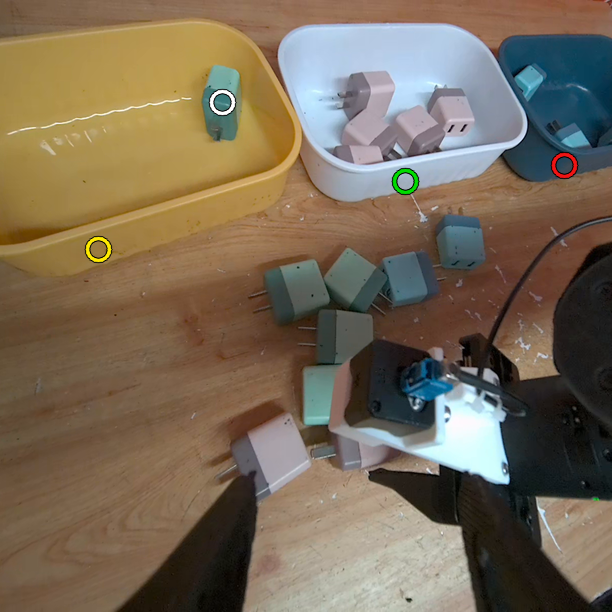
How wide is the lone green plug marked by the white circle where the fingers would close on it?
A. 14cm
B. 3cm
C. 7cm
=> B. 3cm
